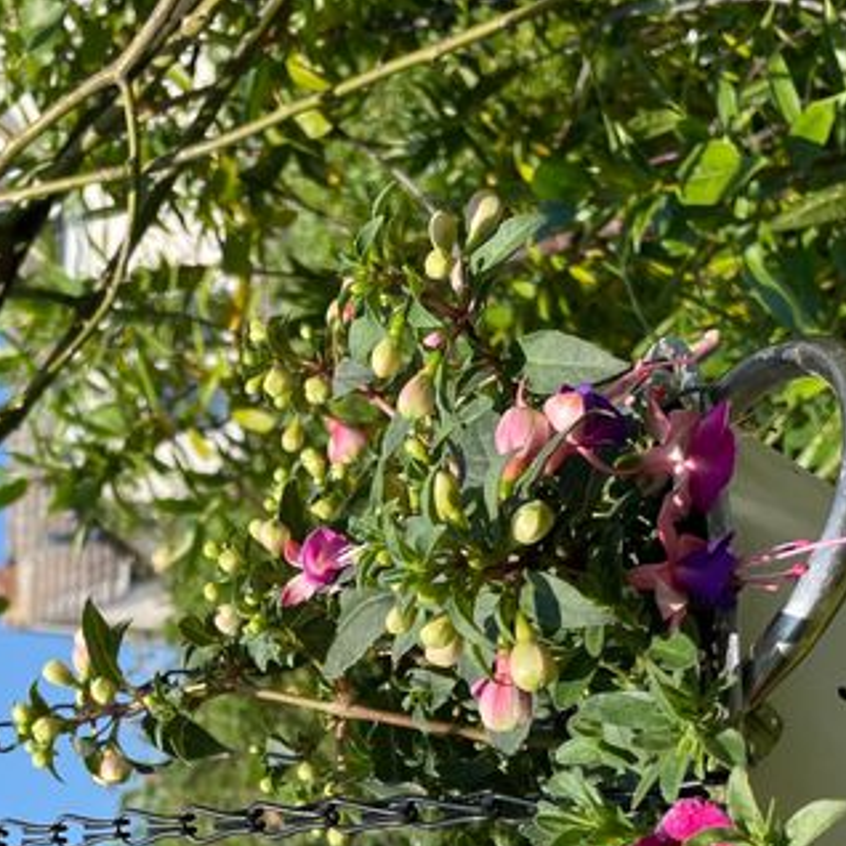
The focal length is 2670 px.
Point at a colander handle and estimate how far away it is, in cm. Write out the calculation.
Pixel: (844, 504)
Opposite edges: (754, 708), (834, 341)
Size in pixels = √((834 - 754)² + (708 - 341)²) = 376 px
Physical size ≈ 10.3 cm
Depth = focal length × physical size / size in pixels = 2670 × 10.3 / 376 = 73.1 cm
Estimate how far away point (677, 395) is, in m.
0.766
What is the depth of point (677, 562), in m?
0.742
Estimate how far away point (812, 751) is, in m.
0.759
